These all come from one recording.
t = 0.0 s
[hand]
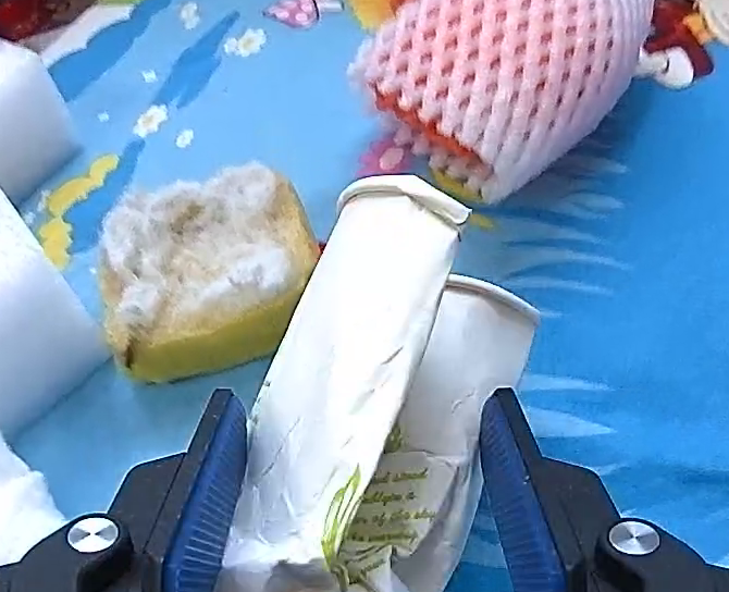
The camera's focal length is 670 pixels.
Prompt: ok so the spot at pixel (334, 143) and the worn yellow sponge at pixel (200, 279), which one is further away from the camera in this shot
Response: spot at pixel (334, 143)

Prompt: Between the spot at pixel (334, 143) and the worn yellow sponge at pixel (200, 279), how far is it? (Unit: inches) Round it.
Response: 4

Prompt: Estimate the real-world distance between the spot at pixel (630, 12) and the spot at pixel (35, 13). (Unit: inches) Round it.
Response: 29

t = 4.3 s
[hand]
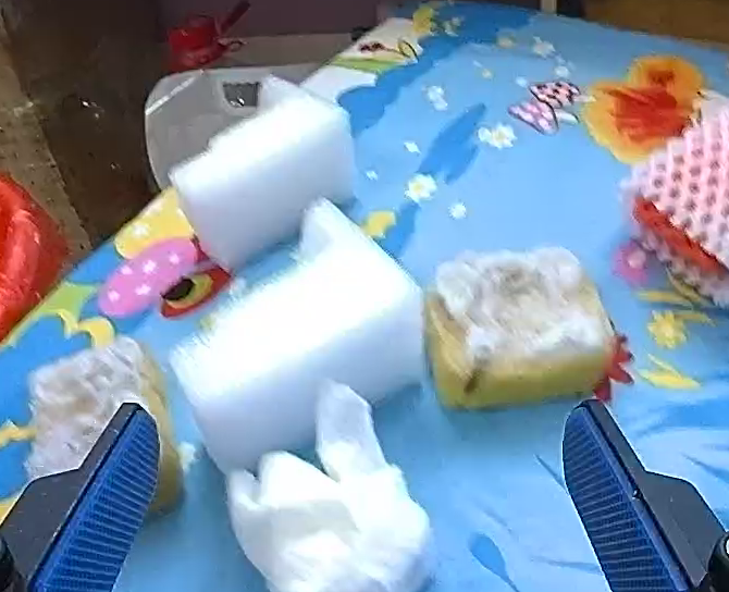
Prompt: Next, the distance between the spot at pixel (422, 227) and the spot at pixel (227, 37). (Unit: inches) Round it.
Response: 29

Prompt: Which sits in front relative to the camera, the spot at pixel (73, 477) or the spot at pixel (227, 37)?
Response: spot at pixel (73, 477)

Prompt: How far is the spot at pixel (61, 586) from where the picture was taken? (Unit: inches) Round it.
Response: 3

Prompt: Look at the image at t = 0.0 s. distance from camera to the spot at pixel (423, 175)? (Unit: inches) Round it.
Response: 9

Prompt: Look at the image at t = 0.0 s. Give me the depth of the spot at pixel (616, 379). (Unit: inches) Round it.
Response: 7

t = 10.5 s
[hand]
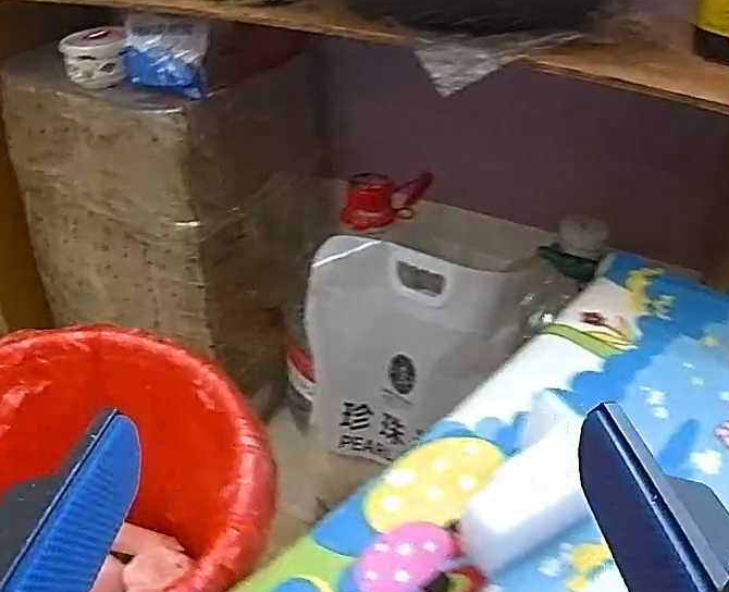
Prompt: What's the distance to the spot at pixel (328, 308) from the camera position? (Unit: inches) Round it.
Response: 32

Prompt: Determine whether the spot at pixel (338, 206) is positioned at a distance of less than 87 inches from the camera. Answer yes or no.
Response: Yes.

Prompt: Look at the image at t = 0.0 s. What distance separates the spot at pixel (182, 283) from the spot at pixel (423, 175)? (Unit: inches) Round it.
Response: 4

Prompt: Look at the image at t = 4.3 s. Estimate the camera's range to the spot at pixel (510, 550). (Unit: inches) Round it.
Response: 8

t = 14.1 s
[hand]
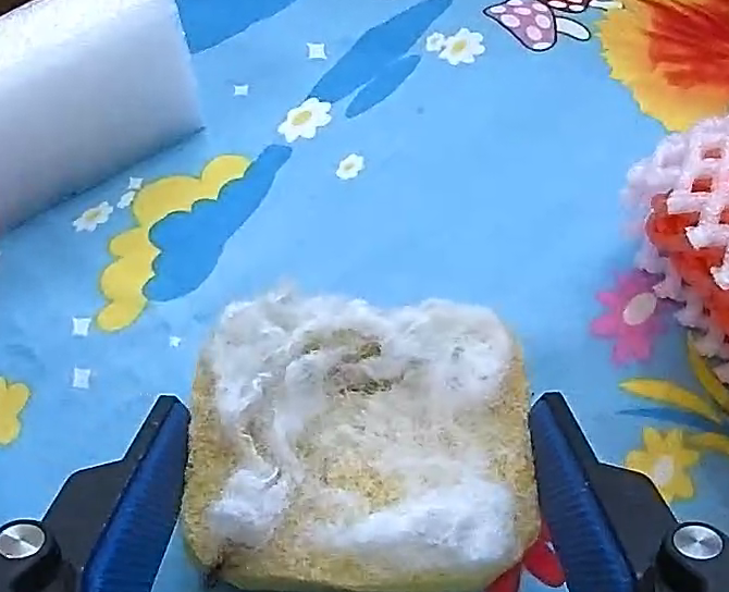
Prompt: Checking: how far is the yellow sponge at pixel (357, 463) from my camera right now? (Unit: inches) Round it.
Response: 4

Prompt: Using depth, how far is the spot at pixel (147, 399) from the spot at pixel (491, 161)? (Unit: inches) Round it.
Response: 5

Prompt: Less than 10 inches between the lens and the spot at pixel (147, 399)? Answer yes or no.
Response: Yes.

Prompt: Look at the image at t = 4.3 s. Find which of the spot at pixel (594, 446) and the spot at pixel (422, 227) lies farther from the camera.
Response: spot at pixel (422, 227)

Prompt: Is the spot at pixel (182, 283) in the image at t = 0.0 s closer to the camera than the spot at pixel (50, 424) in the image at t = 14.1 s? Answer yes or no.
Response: No.

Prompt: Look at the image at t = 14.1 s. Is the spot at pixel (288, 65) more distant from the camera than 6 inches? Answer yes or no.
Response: Yes.

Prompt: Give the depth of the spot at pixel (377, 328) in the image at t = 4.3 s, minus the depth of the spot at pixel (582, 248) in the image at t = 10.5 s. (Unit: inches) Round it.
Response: -20

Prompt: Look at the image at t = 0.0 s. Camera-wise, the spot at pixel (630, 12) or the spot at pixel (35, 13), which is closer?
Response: spot at pixel (630, 12)

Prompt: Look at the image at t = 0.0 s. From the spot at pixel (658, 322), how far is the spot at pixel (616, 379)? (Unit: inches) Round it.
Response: 1

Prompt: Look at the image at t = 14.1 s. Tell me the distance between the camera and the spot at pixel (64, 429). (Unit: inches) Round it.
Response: 6

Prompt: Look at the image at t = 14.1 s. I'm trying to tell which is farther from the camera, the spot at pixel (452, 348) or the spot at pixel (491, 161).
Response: spot at pixel (491, 161)

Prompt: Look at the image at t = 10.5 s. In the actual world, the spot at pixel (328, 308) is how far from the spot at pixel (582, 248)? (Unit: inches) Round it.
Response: 12

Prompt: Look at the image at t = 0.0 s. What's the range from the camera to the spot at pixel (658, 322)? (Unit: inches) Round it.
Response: 7

